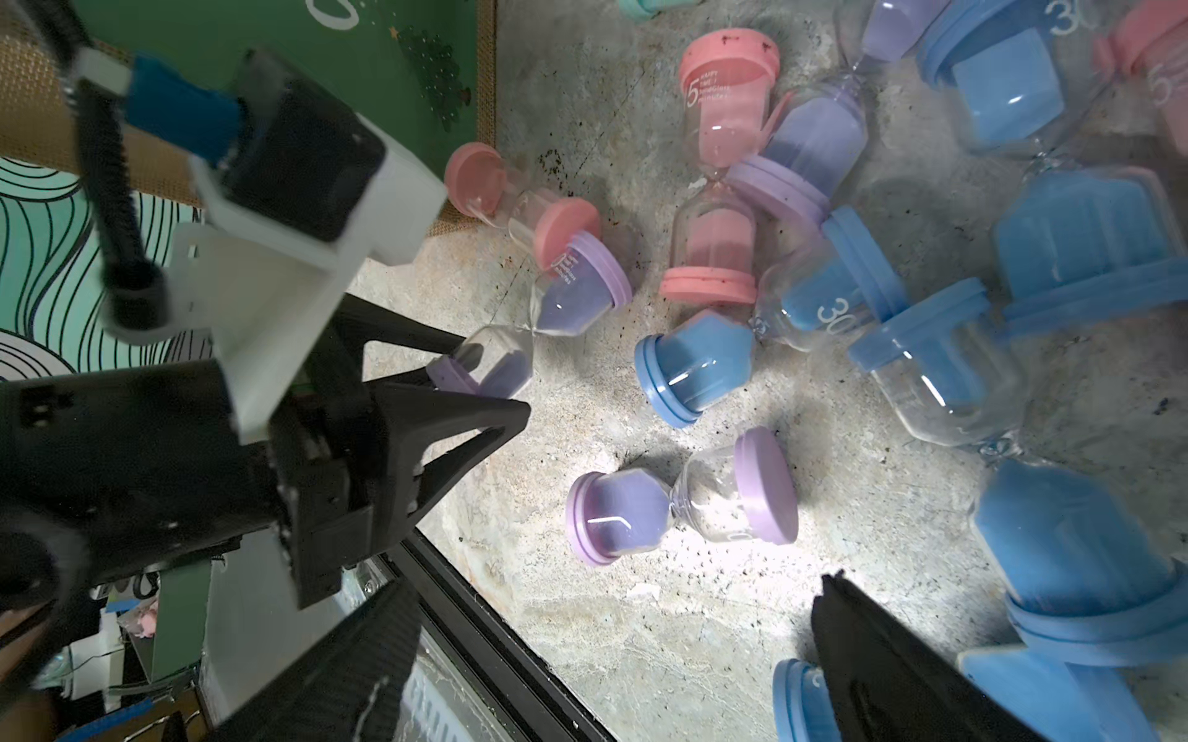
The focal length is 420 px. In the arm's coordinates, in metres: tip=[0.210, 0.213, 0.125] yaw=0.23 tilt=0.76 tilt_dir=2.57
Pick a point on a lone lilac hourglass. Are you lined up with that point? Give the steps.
Lone lilac hourglass: pixel (682, 500)
Where the gripper would land if lowered straight down: (726, 513)
Offset right in the picture ≈ -0.020 m
Offset up in the picture ≈ 0.002 m
Picture right, in the arm's axes = (cos(yaw), sin(yaw)) = (cos(0.23), sin(0.23)) = (0.974, 0.228)
Picture up, in the arm's axes = (-sin(yaw), cos(yaw)) = (-0.228, 0.974)
Move = offset right · picture right + offset up · picture up = -0.020 · (0.974, 0.228) + 0.002 · (-0.228, 0.974) = (-0.020, -0.003) m
Target = tip + move = (0.210, 0.213) + (-0.020, -0.003) = (0.190, 0.210) m
Length of the move = √((-0.020)² + (-0.003)²) = 0.02022 m
Lined up (within 0.02 m)? 0.02022 ≥ 0.02, so no
